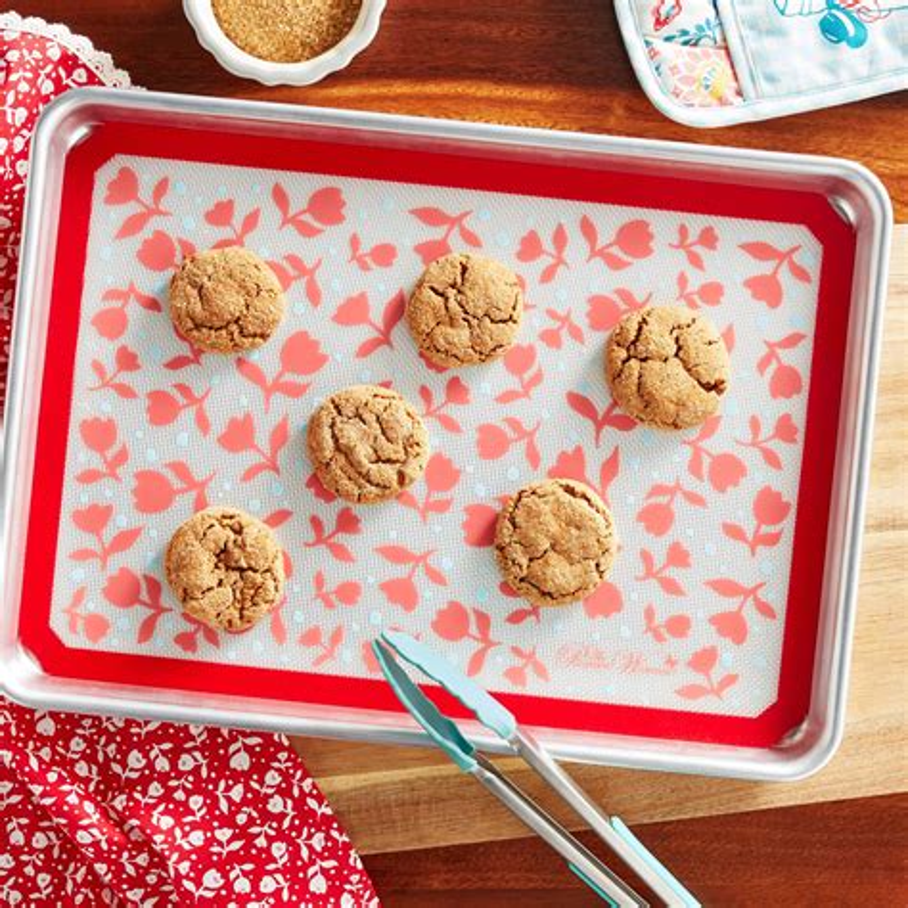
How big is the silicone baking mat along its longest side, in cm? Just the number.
42

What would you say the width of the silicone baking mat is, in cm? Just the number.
30

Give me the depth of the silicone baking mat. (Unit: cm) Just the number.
101

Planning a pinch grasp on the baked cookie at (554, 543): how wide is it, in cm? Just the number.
7

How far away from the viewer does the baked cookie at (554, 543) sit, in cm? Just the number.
99

